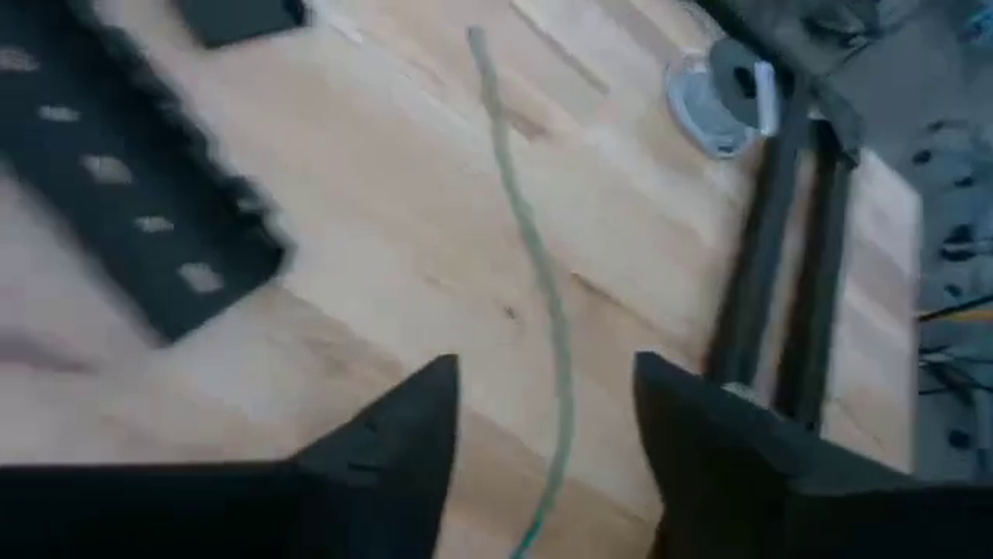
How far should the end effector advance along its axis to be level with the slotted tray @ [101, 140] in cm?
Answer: around 9.2 cm
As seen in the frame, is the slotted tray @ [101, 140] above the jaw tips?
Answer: yep
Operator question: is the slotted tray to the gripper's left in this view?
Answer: yep
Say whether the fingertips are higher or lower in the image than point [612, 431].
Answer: higher
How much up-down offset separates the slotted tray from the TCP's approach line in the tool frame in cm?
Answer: 4.0 cm up
